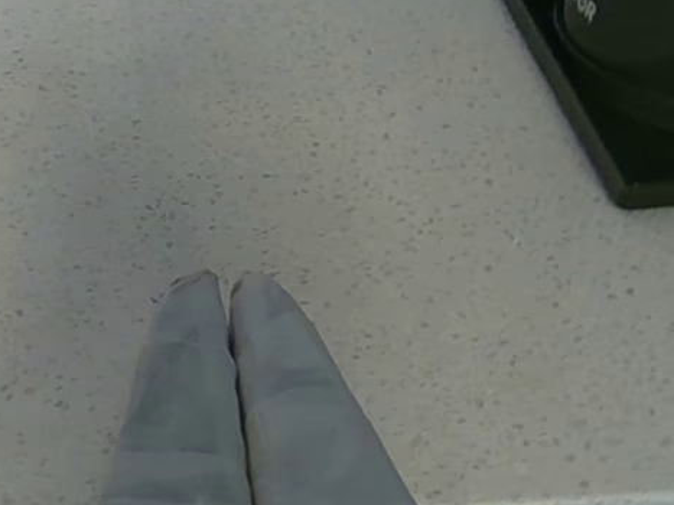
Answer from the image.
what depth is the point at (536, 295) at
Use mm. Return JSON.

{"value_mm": 390}

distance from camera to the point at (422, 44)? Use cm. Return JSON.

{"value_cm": 52.0}

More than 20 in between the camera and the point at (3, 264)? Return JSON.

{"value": false}

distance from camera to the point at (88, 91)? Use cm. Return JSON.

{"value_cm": 48.1}

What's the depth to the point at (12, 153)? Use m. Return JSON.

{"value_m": 0.441}

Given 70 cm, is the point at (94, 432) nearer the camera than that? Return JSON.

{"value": true}

